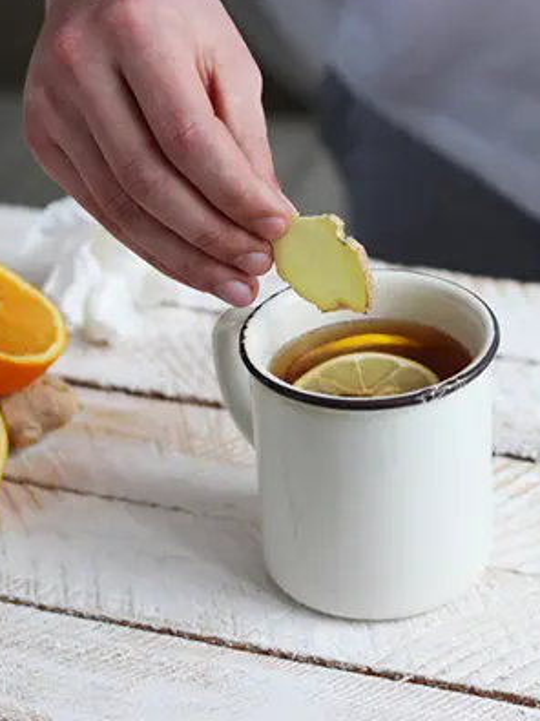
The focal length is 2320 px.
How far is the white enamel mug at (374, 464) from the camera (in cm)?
79.3
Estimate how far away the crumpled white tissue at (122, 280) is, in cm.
96.8
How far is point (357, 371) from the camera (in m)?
0.799
